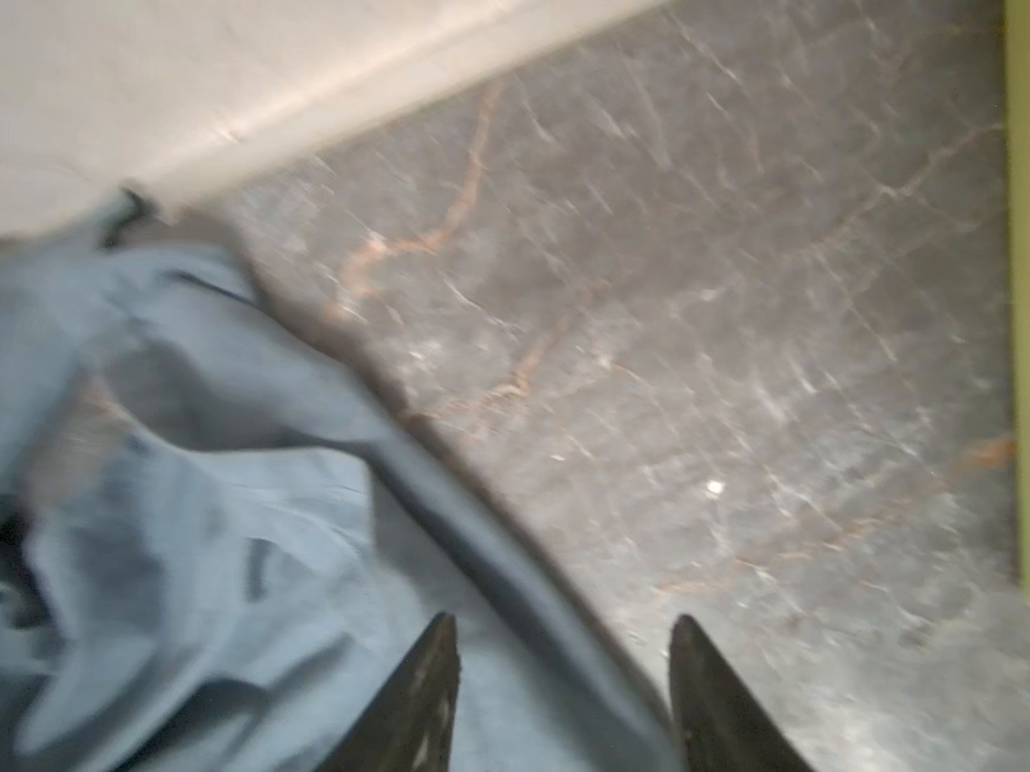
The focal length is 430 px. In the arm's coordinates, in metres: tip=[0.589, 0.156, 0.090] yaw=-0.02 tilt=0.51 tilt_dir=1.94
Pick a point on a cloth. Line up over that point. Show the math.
Cloth: pixel (207, 599)
Spot straight below the gripper: (601, 525)
Gap right in the image: about -0.183 m
Gap up in the image: about -0.042 m
Image right, in the arm's axes = (cos(yaw), sin(yaw)) = (cos(-0.02), sin(-0.02)) = (1.000, -0.020)
Image up, in the arm's axes = (-sin(yaw), cos(yaw)) = (0.020, 1.000)
Move = gap right * image right + gap up * image up = -0.183 * (1.000, -0.020) + (-0.042) * (0.020, 1.000) = (-0.184, -0.038) m
New position = tip + move = (0.589, 0.156) + (-0.184, -0.038) = (0.405, 0.118) m
Distance to move = sqrt((-0.184)^2 + (-0.038)^2) = 0.188 m
Lined up already (within 0.02 m)? 0.188 >= 0.02, so no
